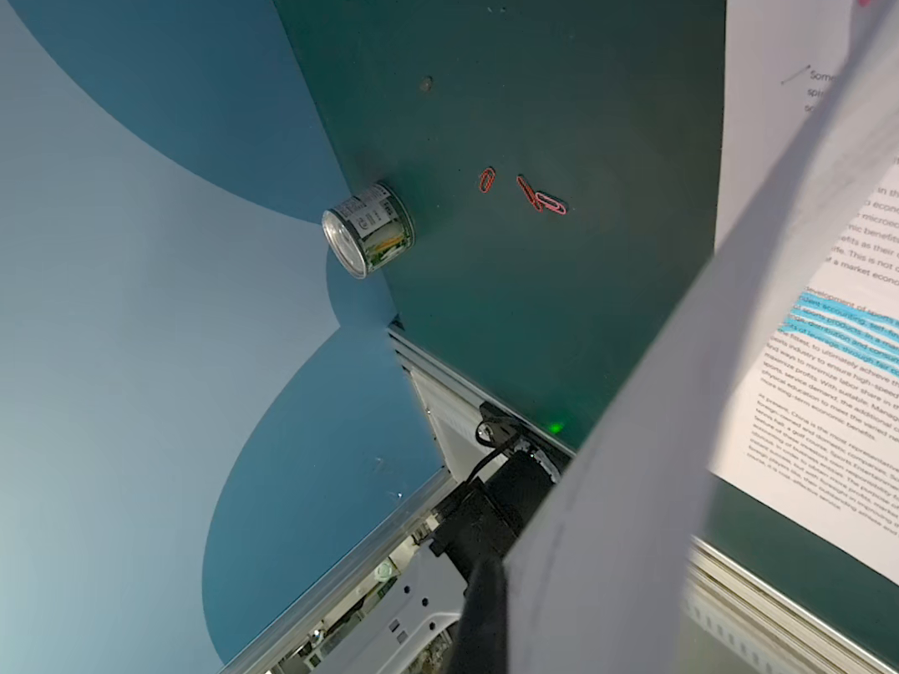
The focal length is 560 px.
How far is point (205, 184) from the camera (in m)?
0.619
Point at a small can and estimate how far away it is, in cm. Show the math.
Location: (365, 222)
Edges: (351, 197), (387, 262)
Size in the image = sqrt((387 - 351)^2 + (262 - 197)^2) = 74 px
True size ≈ 7.1 cm
Depth = focal length * true size / size in the image = 560 * 7.1 / 74 = 53.7 cm
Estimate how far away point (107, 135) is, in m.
0.551
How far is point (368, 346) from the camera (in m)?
0.819
